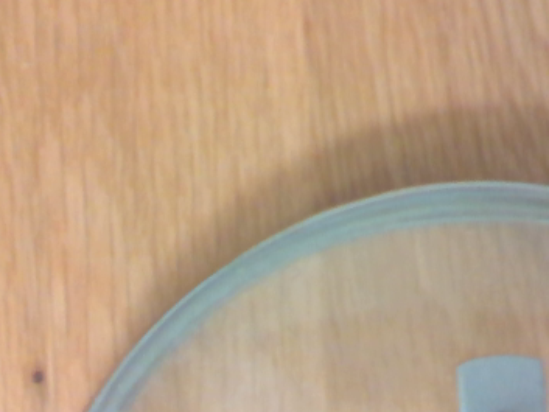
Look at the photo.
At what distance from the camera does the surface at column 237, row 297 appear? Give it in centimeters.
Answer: 17.2 cm
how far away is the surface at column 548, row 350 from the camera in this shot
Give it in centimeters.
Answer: 17.5 cm
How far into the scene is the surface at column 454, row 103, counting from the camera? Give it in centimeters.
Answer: 17.4 cm
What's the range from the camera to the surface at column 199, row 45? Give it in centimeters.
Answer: 17.4 cm
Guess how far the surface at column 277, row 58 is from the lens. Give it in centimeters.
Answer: 17.4 cm
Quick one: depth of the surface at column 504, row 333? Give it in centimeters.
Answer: 17.4 cm
